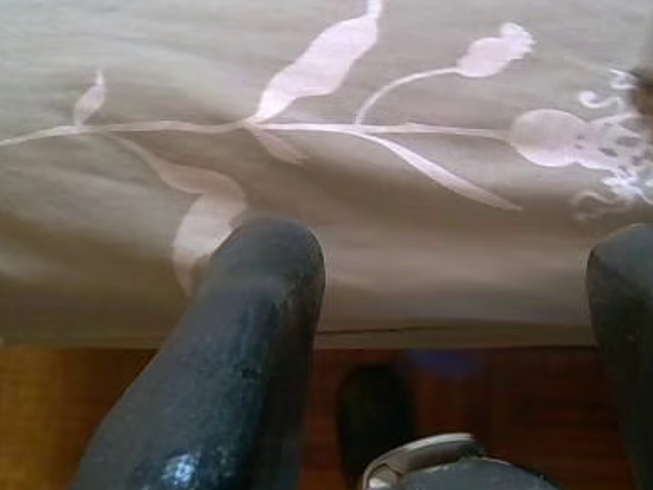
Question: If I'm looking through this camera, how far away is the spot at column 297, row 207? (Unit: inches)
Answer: 10 inches

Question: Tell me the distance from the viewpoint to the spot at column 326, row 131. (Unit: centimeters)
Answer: 23 centimeters

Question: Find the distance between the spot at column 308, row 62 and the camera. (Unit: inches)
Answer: 9 inches

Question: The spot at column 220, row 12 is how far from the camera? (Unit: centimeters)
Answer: 25 centimeters

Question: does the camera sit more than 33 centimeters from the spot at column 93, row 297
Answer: nope

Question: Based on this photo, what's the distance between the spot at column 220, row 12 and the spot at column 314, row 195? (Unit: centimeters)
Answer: 7 centimeters

